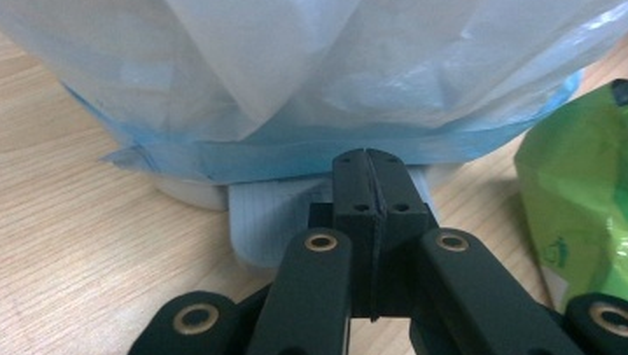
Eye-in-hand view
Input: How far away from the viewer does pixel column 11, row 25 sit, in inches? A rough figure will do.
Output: Roughly 3 in.
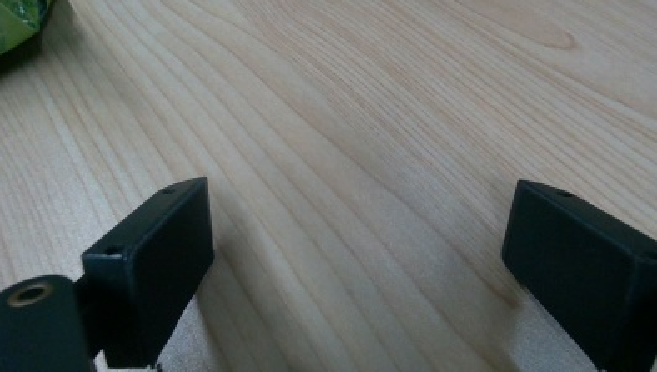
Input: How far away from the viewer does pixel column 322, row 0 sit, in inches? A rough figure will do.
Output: Roughly 6 in.
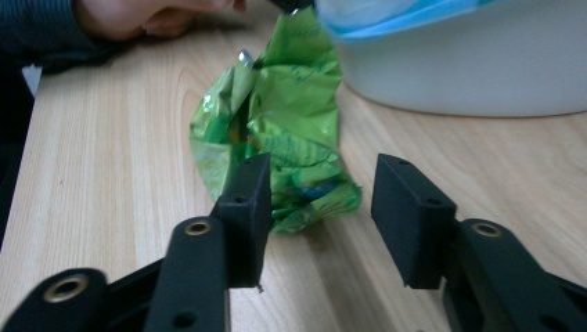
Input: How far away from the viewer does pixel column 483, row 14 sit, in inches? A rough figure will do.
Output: Roughly 4 in.
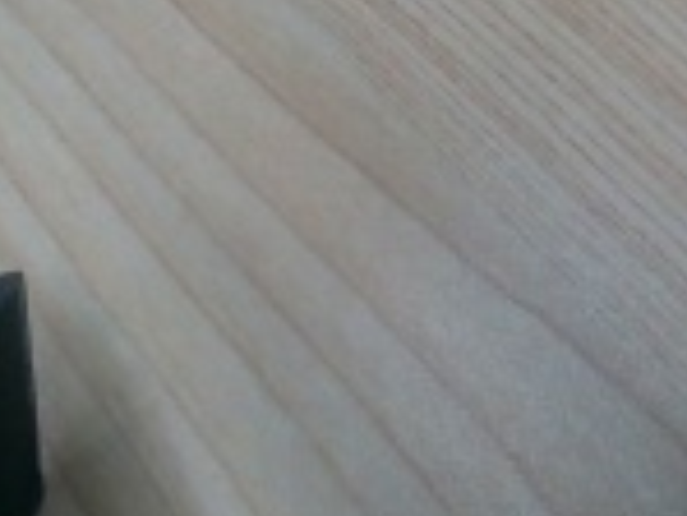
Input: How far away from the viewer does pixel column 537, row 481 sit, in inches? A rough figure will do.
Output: Roughly 4 in.
